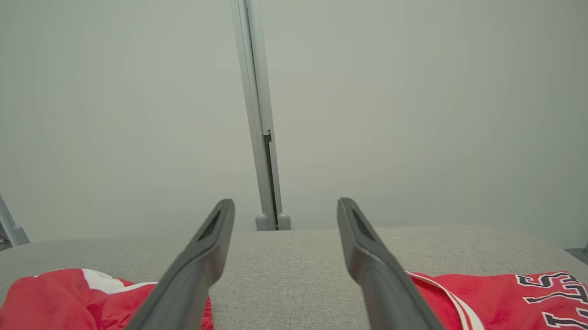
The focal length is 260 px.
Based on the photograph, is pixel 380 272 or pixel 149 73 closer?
pixel 380 272

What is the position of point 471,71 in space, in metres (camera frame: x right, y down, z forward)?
(0.430, -0.229, 0.626)

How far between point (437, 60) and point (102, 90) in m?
0.90

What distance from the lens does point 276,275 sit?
0.34 meters

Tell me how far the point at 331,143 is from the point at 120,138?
62.6 centimetres

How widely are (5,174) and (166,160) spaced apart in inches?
24.17

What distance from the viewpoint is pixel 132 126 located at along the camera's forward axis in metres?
0.72

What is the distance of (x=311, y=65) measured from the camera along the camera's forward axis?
2.126 ft

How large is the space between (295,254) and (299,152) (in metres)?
0.38

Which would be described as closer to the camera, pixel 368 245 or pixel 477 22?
pixel 368 245

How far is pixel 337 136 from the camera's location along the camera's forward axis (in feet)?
2.30

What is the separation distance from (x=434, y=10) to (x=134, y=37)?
75.0 cm

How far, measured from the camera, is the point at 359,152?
712 millimetres

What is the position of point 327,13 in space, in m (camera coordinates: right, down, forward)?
(0.079, -0.365, 0.608)

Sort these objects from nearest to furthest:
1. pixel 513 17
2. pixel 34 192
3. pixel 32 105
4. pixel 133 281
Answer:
pixel 133 281 → pixel 513 17 → pixel 32 105 → pixel 34 192

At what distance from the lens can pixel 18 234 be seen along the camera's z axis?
859 mm

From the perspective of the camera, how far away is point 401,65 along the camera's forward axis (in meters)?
0.63

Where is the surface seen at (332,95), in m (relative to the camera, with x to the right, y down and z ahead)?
(0.099, -0.181, 0.668)

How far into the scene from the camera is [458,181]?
28.24 inches

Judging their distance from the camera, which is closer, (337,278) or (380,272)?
(380,272)

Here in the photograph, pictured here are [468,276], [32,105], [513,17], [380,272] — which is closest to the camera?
[380,272]

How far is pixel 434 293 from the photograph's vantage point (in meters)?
0.26

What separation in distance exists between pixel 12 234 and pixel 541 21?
173.6cm
